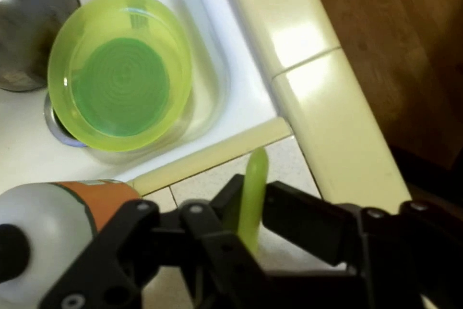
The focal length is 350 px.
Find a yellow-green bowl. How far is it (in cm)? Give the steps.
Position in the image: (119, 62)
Opposite edges: (48, 71), (191, 71)
Size in pixels = 191 - 48 = 143 px
Actual size ≈ 17.9 cm
Distance from the camera = focal length × actual size / size in pixels = 350 × 17.9 / 143 = 43.8 cm
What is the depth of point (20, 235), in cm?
17.5
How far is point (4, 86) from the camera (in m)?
0.492
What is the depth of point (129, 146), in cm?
41.2
